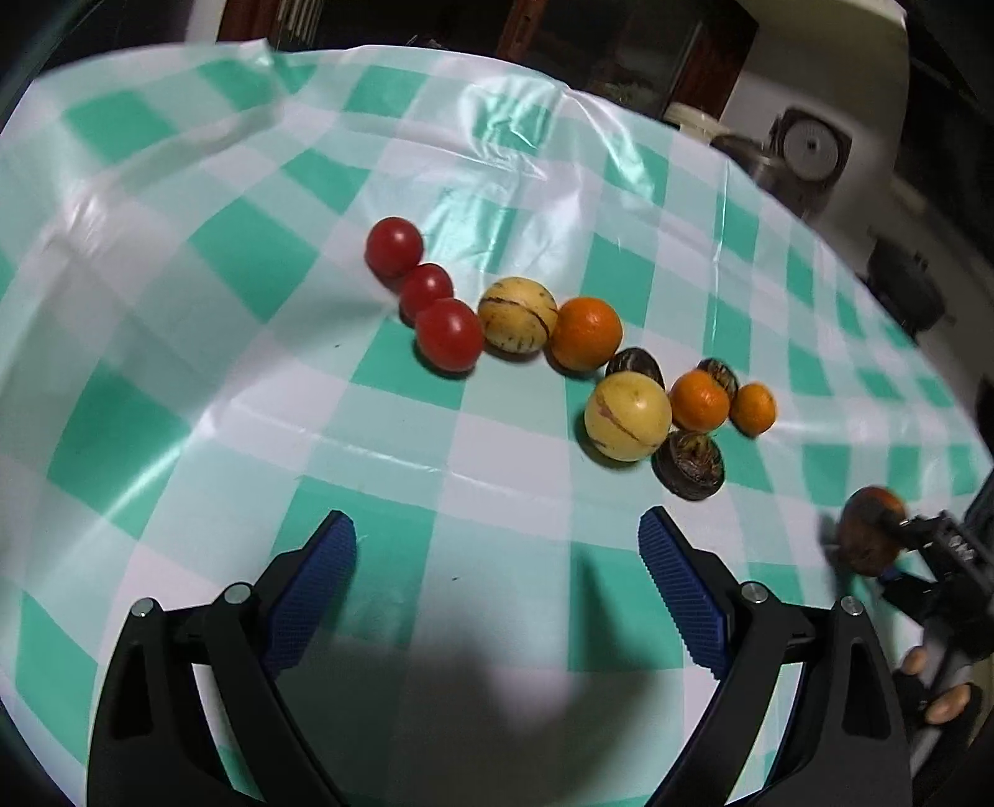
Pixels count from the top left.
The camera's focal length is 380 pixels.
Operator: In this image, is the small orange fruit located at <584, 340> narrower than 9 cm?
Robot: yes
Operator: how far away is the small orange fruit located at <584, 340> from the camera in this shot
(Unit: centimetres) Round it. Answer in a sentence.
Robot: Relative to the camera, the small orange fruit located at <584, 340> sits at a depth of 21 cm.
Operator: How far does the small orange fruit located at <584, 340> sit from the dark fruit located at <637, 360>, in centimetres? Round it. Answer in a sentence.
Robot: The 3D distance between the dark fruit located at <637, 360> and the small orange fruit located at <584, 340> comes to 3 cm.
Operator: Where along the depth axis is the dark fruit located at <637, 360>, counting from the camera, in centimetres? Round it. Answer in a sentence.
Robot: The dark fruit located at <637, 360> is at a depth of 21 cm.
